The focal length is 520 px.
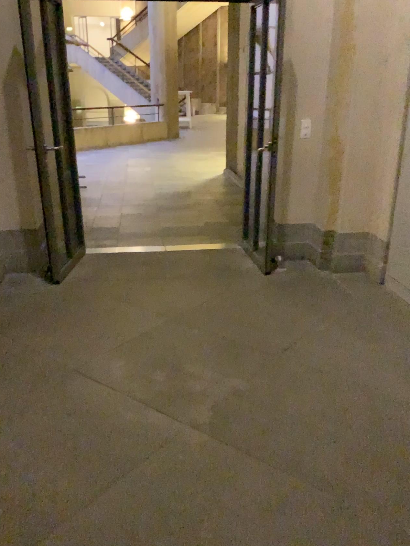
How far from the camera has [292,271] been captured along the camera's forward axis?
4.35m

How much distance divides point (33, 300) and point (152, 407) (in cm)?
165

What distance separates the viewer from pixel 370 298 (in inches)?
150

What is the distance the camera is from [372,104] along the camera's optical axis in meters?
3.95

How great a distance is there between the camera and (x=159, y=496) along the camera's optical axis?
6.54 ft

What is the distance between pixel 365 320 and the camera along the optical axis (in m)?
3.46

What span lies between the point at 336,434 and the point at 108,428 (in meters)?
1.05

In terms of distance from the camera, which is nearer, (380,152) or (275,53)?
(380,152)

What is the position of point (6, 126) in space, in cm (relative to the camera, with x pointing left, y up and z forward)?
(159, 118, 416)

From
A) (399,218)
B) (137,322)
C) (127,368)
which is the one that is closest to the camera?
(127,368)

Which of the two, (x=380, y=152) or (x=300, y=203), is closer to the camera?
(x=380, y=152)

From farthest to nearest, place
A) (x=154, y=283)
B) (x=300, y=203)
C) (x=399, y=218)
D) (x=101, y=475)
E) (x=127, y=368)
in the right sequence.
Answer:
(x=300, y=203)
(x=154, y=283)
(x=399, y=218)
(x=127, y=368)
(x=101, y=475)

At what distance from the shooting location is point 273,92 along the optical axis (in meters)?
4.44

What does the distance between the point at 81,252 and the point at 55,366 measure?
2.07 metres

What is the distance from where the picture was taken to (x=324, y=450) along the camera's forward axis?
7.35 ft

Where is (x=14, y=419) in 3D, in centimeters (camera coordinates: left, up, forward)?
(90, -69, 243)

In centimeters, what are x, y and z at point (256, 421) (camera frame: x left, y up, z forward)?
(-24, -71, 245)

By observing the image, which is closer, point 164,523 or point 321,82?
point 164,523

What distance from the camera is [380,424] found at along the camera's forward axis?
2410 millimetres

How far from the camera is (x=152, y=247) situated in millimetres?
4966

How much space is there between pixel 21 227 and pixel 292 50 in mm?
2631

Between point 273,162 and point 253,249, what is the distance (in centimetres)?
82

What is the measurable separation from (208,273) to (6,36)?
8.08 ft
